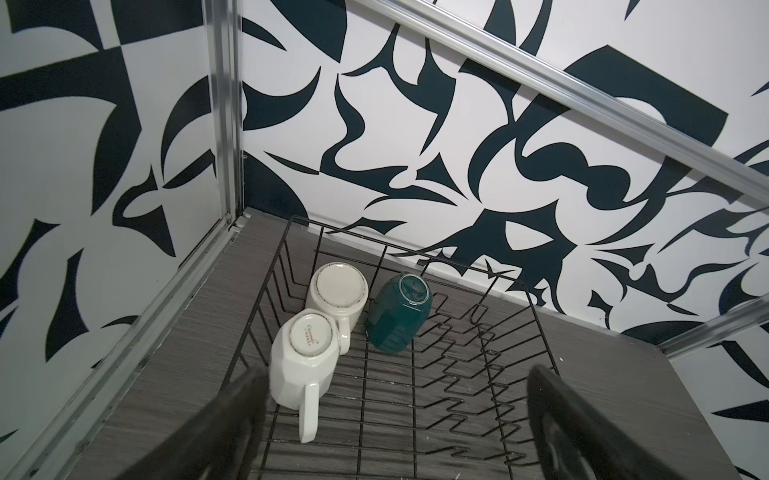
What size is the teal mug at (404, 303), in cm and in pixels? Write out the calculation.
Real span ≈ 13.0 cm
Edge pixels: (374, 346), (422, 278)
Apparent span = √((422 − 374)² + (346 − 278)²) = 83 px
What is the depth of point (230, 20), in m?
0.356
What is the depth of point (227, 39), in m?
0.366
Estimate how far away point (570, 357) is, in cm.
60.9
